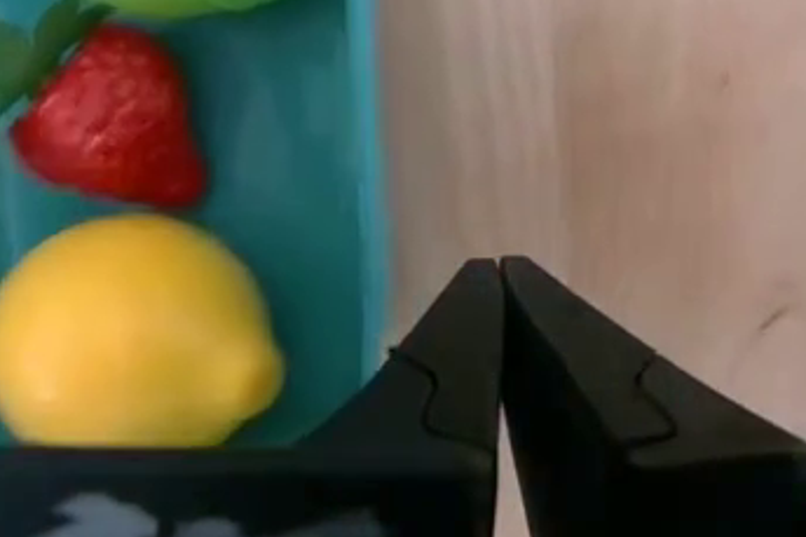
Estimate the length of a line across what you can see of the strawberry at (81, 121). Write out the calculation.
Actual size ≈ 2.9 cm
Edge pixels: (61, 186), (111, 25)
Size in pixels = √((111 - 61)² + (186 - 25)²) = 169 px
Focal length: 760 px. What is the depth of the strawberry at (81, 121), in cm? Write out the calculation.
Distance = focal length × actual size / size in pixels = 760 × 2.9 / 169 = 13.0 cm
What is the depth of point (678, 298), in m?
0.136
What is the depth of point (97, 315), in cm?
11.1
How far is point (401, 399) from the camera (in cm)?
6.4
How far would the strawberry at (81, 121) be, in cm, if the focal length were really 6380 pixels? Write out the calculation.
Distance = focal length × actual size / size in pixels = 6380 × 2.9 / 169 = 109.5 cm
